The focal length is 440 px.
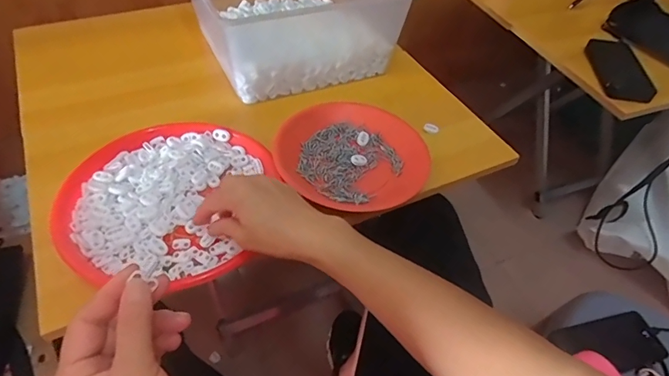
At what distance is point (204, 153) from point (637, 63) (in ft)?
2.38

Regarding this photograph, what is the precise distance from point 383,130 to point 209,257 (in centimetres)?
29.4

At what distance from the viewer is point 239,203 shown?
40.0cm

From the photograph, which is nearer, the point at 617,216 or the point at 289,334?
the point at 289,334

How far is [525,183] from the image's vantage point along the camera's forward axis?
1132 mm

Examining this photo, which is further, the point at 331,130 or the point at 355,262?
the point at 331,130

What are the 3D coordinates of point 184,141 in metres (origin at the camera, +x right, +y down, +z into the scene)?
(-0.190, -0.059, 0.553)

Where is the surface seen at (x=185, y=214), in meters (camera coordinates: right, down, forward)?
(-0.165, 0.030, 0.483)

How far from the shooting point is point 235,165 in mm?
548

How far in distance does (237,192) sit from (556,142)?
3.964 ft

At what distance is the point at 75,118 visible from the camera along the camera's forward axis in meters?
0.61

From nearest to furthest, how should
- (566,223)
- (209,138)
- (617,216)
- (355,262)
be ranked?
(355,262) → (209,138) → (617,216) → (566,223)

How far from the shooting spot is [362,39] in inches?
25.45

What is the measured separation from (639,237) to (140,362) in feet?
3.27

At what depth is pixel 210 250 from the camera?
46.4cm

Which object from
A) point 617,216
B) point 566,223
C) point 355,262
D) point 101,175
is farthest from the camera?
point 566,223

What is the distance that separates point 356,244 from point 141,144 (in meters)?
0.33

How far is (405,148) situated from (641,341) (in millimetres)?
437

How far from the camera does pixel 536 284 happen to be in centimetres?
110.5

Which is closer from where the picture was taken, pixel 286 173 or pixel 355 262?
pixel 355 262

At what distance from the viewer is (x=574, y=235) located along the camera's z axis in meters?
1.11

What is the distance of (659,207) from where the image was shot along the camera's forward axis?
3.002 feet

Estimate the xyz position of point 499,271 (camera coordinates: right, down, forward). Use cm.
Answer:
(40.9, 20.8, 107.3)
